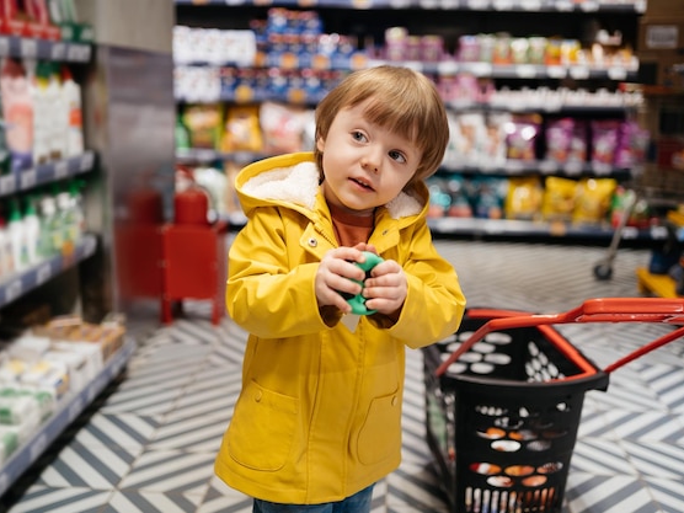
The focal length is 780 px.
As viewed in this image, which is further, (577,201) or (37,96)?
(577,201)

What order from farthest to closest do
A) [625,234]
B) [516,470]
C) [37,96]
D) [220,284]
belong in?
1. [625,234]
2. [220,284]
3. [37,96]
4. [516,470]

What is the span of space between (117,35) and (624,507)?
2.75m

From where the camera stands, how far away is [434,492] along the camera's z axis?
2.44 meters

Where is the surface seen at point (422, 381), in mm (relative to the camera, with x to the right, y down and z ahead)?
(353, 550, 3413)

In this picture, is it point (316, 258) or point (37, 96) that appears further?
point (37, 96)

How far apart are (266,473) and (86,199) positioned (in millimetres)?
2318

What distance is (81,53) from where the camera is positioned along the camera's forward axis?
3.17 meters

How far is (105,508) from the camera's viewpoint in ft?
7.65

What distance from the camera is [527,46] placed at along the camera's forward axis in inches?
247

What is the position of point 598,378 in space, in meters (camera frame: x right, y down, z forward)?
(0.67, 0.32, 2.03)

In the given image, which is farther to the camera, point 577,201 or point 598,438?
point 577,201

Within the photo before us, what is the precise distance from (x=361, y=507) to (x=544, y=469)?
0.68 metres

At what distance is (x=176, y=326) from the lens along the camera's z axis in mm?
4126

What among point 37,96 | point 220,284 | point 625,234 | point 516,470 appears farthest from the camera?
point 625,234

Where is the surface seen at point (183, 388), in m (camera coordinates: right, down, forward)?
(-0.67, 0.55, 3.29)

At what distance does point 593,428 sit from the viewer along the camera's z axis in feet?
9.70

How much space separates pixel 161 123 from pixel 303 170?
2787 millimetres

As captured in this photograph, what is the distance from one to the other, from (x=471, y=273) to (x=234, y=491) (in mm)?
3246

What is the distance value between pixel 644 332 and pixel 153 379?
100 inches

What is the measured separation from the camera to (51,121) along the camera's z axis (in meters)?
2.99

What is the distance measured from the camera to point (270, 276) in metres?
1.33

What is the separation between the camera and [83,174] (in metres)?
3.46
